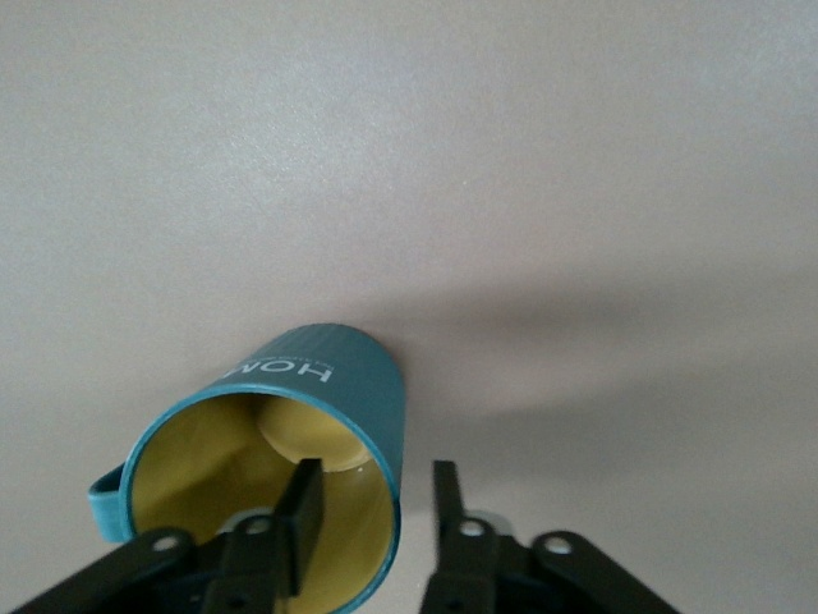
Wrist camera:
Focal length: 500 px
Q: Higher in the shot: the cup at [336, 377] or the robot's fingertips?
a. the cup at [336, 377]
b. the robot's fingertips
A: a.
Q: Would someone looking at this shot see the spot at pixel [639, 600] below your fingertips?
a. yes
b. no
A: a.
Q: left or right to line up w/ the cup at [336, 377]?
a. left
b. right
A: a.
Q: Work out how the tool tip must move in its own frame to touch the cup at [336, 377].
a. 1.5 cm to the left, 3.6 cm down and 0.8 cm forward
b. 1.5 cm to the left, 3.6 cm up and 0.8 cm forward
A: b.
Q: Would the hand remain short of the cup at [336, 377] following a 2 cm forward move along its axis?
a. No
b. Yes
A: a.
